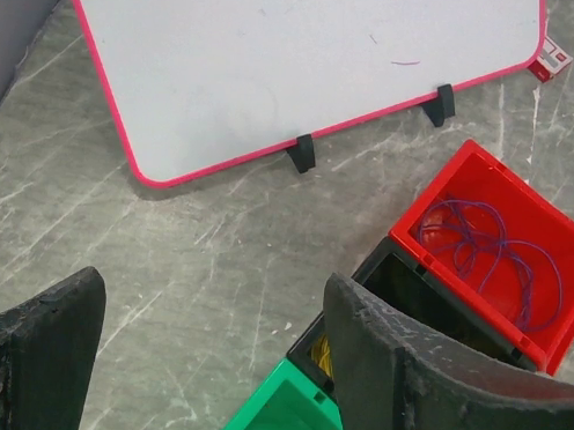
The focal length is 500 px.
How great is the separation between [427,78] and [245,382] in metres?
0.32

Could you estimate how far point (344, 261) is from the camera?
0.46 metres

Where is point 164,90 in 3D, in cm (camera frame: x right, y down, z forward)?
(-10.0, -10.1, 39.9)

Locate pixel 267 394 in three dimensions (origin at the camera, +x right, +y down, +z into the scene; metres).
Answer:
(-0.013, 0.118, 0.326)

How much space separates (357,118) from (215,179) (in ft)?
0.47

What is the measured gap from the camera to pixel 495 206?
454 millimetres

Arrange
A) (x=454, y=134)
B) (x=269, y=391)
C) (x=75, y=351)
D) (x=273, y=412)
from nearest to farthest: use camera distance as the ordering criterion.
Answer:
(x=75, y=351) → (x=269, y=391) → (x=273, y=412) → (x=454, y=134)

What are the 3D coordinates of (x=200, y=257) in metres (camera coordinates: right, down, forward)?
(-0.075, 0.037, 0.428)

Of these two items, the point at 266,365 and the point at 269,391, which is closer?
the point at 269,391

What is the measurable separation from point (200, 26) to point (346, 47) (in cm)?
13.1

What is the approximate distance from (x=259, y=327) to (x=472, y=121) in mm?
311

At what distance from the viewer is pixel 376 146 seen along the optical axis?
0.50 m

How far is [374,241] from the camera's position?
46.9cm

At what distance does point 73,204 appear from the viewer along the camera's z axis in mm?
418

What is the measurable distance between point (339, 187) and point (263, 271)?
11.1 centimetres

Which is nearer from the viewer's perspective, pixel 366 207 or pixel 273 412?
pixel 273 412

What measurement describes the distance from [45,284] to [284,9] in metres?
0.30

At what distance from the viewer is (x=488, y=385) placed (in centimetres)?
7.1

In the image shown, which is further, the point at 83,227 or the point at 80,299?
the point at 83,227

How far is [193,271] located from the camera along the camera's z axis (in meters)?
0.42

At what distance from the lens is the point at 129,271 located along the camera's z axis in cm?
41.0

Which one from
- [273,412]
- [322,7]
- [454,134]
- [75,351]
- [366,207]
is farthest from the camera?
[454,134]

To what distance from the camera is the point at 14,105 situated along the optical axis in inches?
17.19
